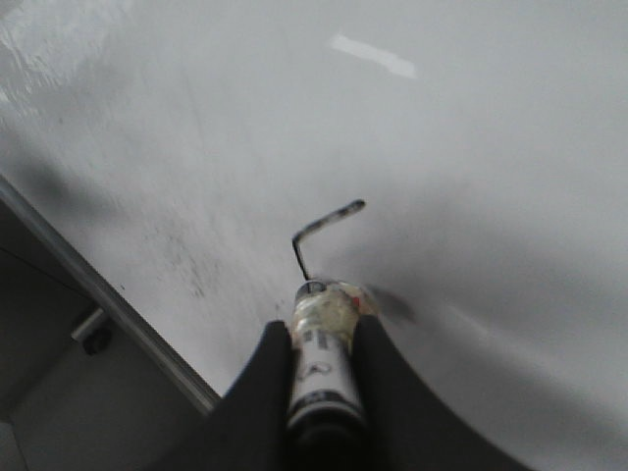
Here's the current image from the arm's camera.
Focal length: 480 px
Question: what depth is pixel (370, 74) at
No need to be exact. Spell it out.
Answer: seventeen centimetres

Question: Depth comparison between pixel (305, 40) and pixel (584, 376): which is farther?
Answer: pixel (305, 40)

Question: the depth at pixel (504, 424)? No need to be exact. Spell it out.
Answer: seventeen centimetres

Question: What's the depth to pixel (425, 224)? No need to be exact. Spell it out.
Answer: seventeen centimetres

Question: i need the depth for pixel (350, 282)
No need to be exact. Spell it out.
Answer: twenty centimetres

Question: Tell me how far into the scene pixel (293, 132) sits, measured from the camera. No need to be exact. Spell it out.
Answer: twenty centimetres

